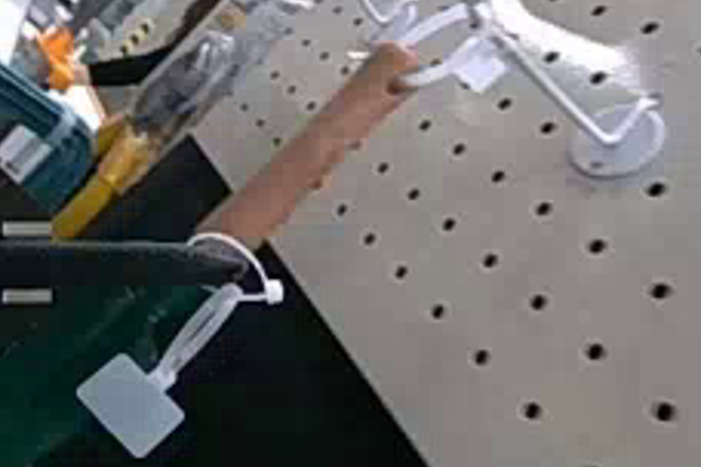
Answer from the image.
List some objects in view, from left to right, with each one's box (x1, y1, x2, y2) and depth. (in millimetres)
- yellow plastic tool: [52, 117, 151, 240]; 341 mm
- white zip tie tag: [455, 52, 507, 95]; 225 mm

